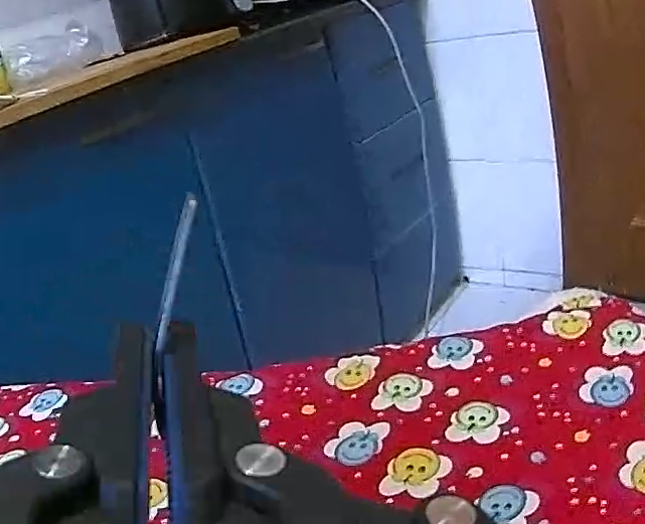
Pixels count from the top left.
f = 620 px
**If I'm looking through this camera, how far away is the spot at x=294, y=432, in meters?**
0.390 m.

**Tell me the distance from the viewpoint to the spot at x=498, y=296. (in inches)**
62.7 in.

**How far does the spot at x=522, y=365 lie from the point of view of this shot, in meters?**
0.400 m.

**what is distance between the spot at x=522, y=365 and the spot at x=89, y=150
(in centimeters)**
58.6 cm.

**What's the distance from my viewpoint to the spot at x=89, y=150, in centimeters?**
73.4 cm.

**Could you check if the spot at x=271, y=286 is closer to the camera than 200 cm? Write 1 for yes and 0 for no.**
1

